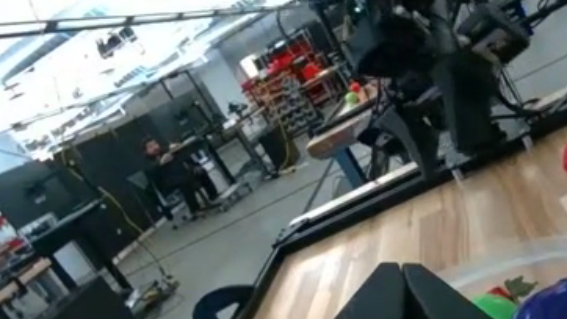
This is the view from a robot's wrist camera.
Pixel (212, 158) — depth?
19ft.
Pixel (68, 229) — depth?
15ft.
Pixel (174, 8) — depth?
19ft.
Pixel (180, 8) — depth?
19ft.
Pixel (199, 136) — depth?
19ft.
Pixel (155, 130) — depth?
19ft.
